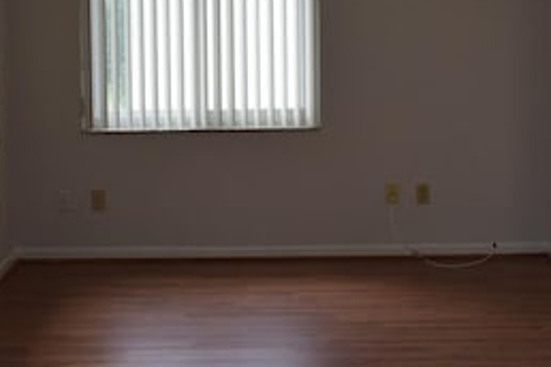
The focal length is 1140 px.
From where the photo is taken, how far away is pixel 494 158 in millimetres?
6613

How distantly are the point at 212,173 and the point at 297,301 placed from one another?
1.17 m

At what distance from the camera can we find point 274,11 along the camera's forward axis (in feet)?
21.0

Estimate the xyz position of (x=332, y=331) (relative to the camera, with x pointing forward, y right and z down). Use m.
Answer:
(5.22, 0.25, 0.67)

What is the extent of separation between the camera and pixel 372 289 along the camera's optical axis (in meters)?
5.96

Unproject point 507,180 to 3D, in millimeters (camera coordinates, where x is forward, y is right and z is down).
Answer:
(6627, 1329, -22)

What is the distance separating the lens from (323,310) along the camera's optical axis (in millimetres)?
5576

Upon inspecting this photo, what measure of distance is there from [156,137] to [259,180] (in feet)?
2.10

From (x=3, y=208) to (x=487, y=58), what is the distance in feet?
9.43

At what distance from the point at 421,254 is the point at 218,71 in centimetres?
158

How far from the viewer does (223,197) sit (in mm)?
6611

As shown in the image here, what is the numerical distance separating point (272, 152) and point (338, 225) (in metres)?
0.57

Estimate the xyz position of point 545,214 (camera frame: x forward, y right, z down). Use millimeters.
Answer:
(6659, 1553, 174)

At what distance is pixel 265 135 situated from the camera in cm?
656

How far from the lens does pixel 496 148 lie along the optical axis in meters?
6.60

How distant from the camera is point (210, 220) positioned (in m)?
6.64

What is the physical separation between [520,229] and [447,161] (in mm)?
582

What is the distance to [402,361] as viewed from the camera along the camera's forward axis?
4804mm
